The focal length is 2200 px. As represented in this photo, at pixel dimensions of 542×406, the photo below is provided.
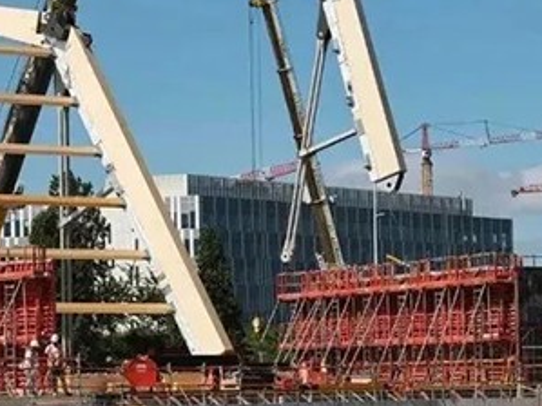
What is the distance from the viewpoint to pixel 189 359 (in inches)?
2932

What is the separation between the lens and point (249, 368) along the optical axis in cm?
7458

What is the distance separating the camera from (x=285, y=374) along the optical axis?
76.7m

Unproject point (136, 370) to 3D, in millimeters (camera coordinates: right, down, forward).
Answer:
(-3880, 4859, 63705)

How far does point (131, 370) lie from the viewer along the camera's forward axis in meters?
63.8

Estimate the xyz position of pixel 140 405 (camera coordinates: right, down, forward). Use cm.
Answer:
(-345, 535, 5817)

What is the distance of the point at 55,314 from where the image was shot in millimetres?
70328

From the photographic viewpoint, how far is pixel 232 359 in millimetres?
76033

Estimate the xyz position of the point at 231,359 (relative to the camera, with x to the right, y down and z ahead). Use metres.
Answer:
(-1.38, 5.39, 75.90)

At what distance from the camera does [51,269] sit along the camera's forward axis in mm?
69726

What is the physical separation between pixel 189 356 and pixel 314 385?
26.3ft

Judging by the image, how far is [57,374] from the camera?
2410 inches

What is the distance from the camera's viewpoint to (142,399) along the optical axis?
5948 cm

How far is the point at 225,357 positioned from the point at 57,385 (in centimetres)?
1535
